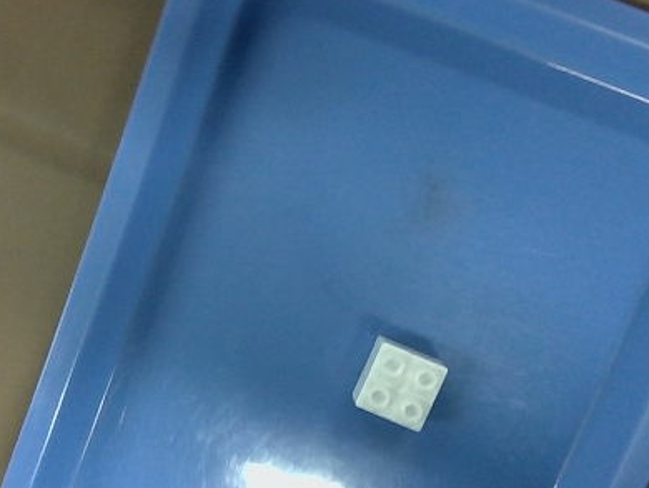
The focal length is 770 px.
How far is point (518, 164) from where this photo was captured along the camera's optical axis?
375 mm

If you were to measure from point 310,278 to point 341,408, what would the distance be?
0.219 ft

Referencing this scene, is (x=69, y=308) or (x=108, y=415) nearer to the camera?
(x=69, y=308)

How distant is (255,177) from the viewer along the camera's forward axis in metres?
0.376

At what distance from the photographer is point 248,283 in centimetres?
37.8

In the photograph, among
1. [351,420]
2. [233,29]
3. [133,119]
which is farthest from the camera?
[351,420]

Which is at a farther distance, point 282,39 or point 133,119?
point 282,39

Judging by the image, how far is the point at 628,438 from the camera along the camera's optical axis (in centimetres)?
35.8

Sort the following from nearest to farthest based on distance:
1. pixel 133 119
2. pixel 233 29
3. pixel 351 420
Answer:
pixel 133 119 < pixel 233 29 < pixel 351 420

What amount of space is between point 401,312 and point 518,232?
0.067 m

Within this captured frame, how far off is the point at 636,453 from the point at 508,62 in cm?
19.0

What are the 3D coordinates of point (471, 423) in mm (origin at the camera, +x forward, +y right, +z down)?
(383, 73, 89)

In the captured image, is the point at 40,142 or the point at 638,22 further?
the point at 40,142

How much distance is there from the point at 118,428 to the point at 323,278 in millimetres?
129

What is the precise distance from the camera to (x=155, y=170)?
34.6cm

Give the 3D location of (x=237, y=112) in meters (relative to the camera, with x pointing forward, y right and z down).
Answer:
(0.369, -0.042, -0.062)

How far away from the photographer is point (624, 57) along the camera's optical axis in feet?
1.209

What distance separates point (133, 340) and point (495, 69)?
21.6cm

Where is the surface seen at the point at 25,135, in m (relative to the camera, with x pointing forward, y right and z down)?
(0.376, -0.147, -0.053)

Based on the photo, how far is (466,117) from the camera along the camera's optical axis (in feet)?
1.227

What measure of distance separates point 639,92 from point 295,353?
0.204m

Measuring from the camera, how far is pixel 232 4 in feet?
1.153

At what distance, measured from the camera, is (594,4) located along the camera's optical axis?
34.8 cm
